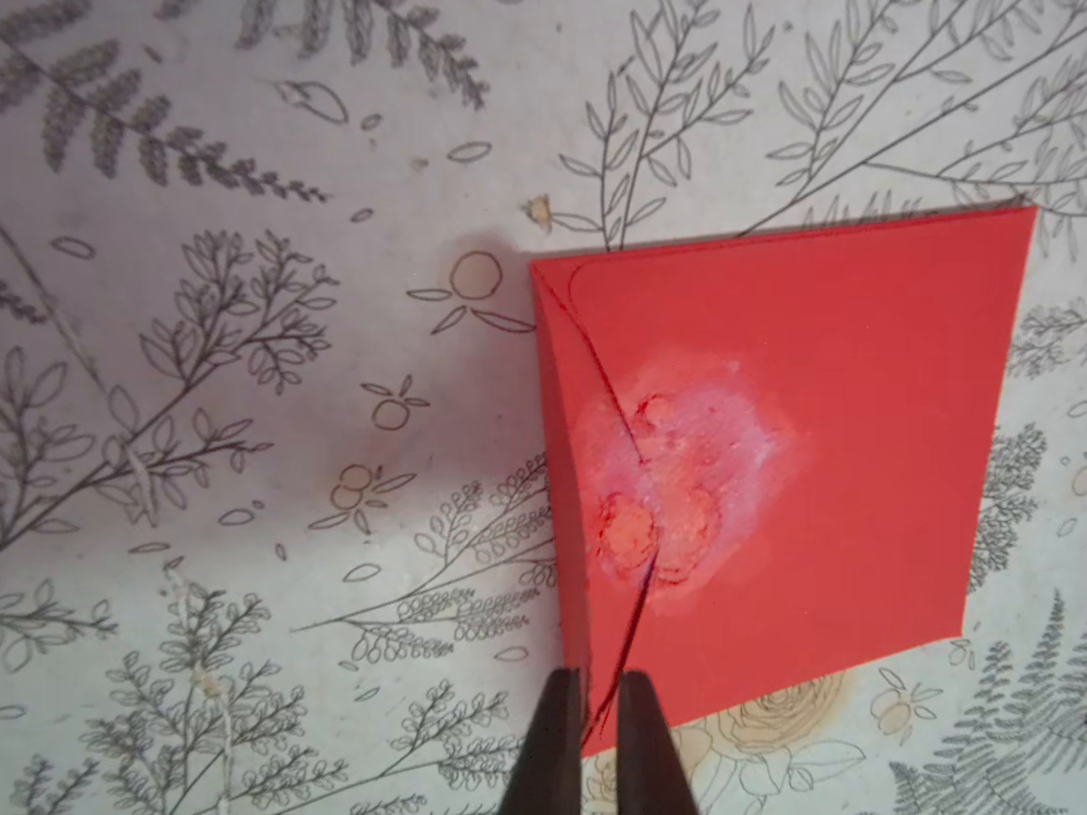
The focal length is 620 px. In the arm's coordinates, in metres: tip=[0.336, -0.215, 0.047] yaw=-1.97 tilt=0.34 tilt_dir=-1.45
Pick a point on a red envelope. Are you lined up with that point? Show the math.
Red envelope: at (807, 436)
Where the gripper would land: (572, 569)
Offset right in the picture ≈ 0.052 m
Offset up in the picture ≈ 0.019 m
Picture right, in the arm's axes = (cos(yaw), sin(yaw)) = (cos(-1.97), sin(-1.97)) = (-0.389, -0.921)
Picture up, in the arm's axes = (-sin(yaw), cos(yaw)) = (0.921, -0.389)
Move = offset right × picture right + offset up × picture up = 0.052 × (-0.389, -0.921) + 0.019 × (0.921, -0.389) = (-0.003, -0.055) m
Goal = tip + move = (0.336, -0.215) + (-0.003, -0.055) = (0.333, -0.270) m
Length of the move = √((-0.003)² + (-0.055)²) = 0.055 m
Lined up (within 0.02 m)? 0.055 ≥ 0.02, so no
